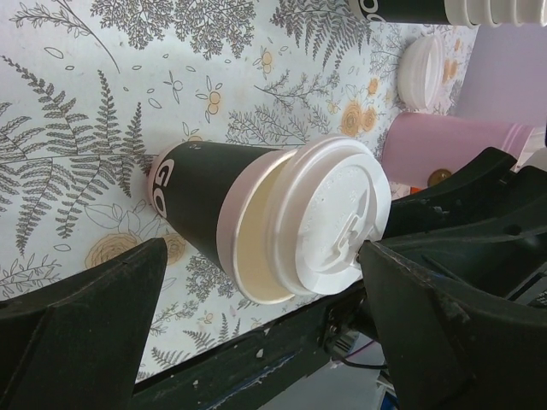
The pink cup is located 36 centimeters from the end effector's fingertips.
